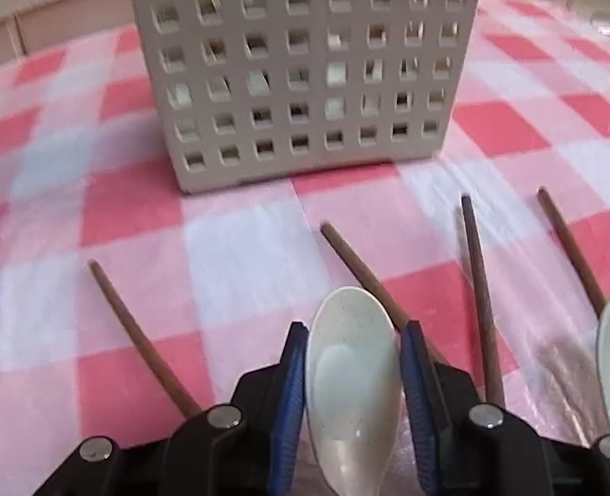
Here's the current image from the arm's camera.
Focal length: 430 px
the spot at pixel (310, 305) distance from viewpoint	17 centimeters
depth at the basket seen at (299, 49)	16 centimeters
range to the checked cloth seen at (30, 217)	21 centimeters
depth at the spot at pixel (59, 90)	30 centimeters
